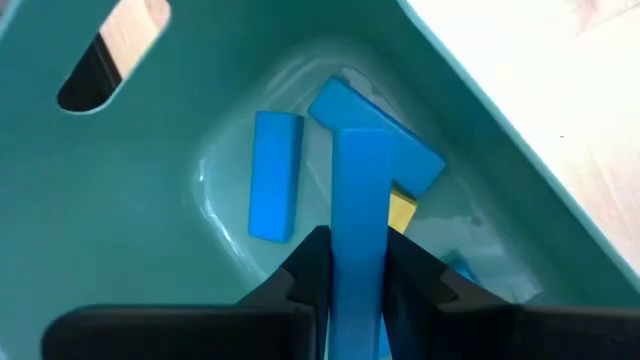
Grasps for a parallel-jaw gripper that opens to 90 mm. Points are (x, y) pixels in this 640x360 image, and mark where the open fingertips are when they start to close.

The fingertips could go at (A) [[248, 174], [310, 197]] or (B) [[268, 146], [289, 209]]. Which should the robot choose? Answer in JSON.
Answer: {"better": "A", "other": "too_narrow"}

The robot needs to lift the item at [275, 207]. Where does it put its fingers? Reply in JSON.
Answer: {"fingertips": [[244, 172], [315, 184]]}

